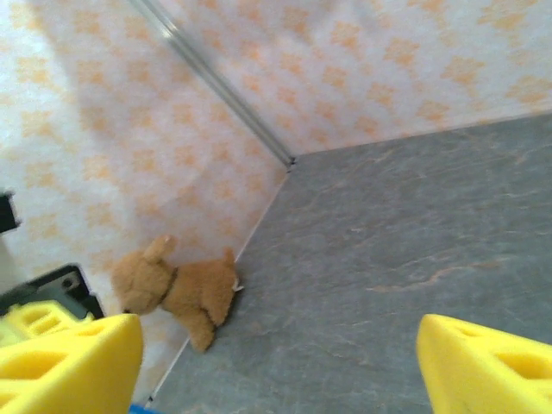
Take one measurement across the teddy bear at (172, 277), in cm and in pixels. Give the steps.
True size ≈ 21.3 cm
Edge pixels: (128, 254), (229, 307)
Size in the image = √((229 − 128)² + (307 − 254)²) = 114 px
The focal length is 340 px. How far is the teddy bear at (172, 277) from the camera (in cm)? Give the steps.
Depth = focal length × true size ÷ size in the image = 340 × 21.3 ÷ 114 = 63.5 cm
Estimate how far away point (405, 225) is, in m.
0.515
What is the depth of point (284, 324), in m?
0.553
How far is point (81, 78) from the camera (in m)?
0.651
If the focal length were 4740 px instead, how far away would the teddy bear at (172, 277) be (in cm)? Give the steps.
Depth = focal length × true size ÷ size in the image = 4740 × 21.3 ÷ 114 = 885.6 cm
